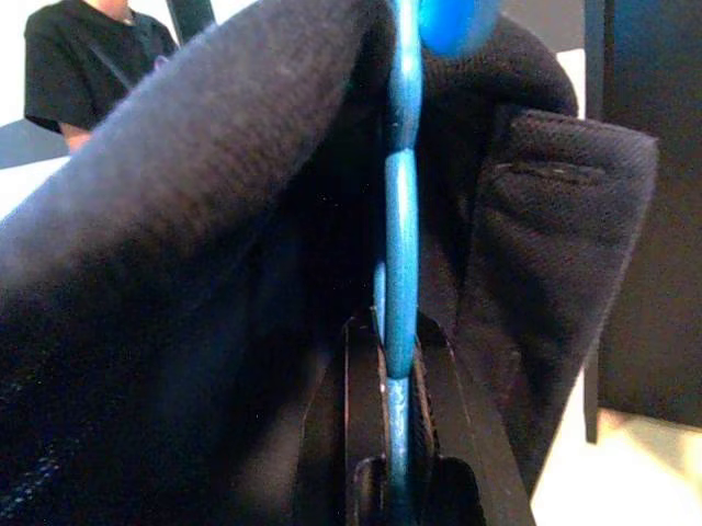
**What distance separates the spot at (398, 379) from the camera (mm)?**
approx. 79 mm

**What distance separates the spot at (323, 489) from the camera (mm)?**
approx. 63 mm

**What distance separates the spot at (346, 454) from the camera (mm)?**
approx. 66 mm

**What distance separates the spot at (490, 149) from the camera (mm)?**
approx. 99 mm

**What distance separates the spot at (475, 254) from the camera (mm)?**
approx. 102 mm

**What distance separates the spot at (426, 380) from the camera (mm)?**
approx. 76 mm

